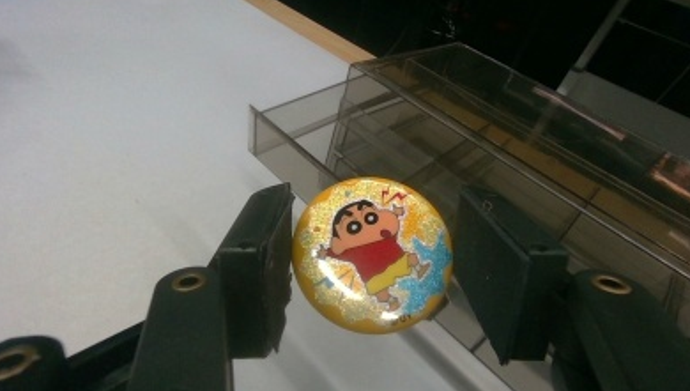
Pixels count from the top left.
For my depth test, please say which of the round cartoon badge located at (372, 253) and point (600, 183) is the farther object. point (600, 183)
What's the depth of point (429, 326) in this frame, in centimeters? 23.5 centimeters
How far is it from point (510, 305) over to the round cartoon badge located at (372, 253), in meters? 0.029 meters
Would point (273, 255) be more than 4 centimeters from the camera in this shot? yes
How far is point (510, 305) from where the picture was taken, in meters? 0.072 meters
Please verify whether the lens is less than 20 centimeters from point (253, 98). no
